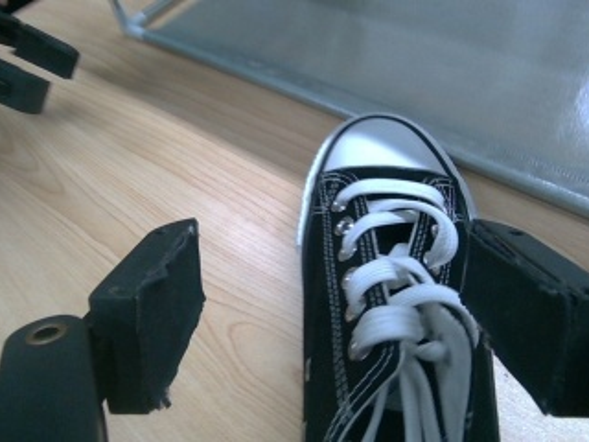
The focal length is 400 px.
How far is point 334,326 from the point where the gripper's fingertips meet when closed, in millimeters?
40

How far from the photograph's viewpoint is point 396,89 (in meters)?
0.292

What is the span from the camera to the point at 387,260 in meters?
0.142

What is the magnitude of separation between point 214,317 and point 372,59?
23.0 cm

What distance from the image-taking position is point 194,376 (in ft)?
0.660

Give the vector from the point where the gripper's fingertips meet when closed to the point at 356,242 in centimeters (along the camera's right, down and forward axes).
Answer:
(1.5, 0.2, 4.7)

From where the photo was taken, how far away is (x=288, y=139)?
0.932ft

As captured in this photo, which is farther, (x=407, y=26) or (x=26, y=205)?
(x=407, y=26)

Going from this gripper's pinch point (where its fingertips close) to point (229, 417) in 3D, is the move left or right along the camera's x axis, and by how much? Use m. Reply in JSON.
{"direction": "left", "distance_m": 0.040}

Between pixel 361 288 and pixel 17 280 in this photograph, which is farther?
pixel 17 280

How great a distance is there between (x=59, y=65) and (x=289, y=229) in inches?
8.82

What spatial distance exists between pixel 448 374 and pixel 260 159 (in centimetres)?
19.3

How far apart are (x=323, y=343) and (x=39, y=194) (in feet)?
0.837

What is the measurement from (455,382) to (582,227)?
0.489 ft

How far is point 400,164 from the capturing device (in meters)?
0.197

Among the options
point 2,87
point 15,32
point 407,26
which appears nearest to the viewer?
point 2,87

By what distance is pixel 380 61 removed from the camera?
31.2 cm

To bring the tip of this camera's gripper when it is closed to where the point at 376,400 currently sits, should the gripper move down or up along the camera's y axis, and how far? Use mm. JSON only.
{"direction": "down", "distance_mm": 45}

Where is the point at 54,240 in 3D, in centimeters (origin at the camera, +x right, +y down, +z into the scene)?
(-15.9, 1.3, 26.4)

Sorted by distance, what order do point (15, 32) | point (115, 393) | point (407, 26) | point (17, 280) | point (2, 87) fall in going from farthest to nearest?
point (407, 26) → point (15, 32) → point (17, 280) → point (2, 87) → point (115, 393)

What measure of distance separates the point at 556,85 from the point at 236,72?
0.778 ft

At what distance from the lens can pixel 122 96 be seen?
13.44 inches

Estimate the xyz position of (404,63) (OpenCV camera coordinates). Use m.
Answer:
(0.085, -0.121, 0.307)

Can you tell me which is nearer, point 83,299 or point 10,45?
point 83,299

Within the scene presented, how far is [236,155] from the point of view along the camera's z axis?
0.283 metres

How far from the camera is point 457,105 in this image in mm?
274

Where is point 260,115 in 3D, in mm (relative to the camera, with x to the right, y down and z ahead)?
(-26, -80, 303)
